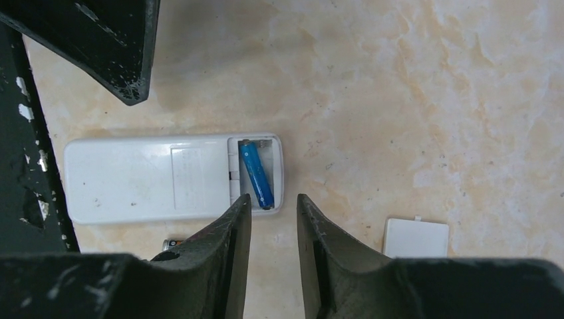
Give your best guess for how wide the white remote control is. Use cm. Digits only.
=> 5.1
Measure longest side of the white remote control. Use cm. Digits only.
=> 13.3
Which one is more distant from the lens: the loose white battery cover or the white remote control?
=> loose white battery cover
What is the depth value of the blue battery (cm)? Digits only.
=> 18.4
